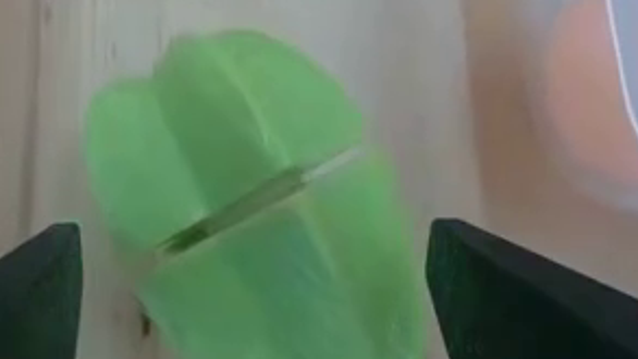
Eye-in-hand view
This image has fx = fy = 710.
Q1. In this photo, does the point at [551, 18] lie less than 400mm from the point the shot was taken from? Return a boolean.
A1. True

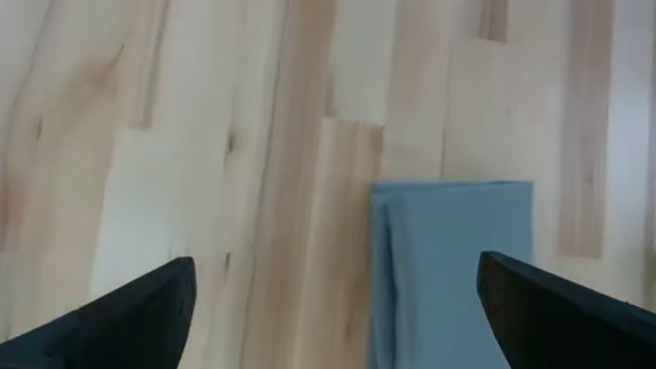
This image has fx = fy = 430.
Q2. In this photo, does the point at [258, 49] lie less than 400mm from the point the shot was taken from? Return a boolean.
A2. True

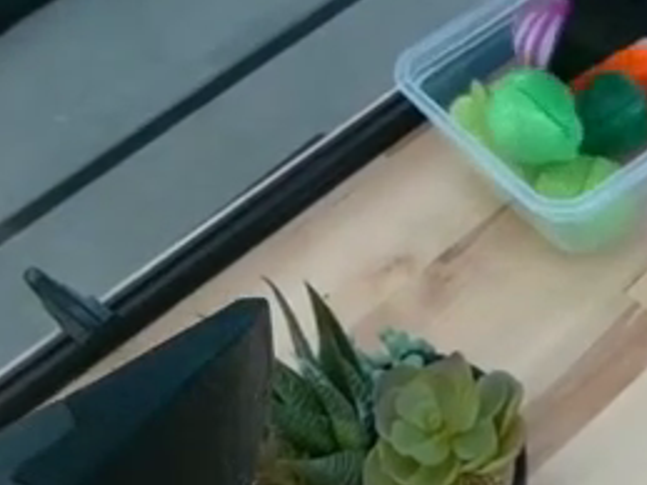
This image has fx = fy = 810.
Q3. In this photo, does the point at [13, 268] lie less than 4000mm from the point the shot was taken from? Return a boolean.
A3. True

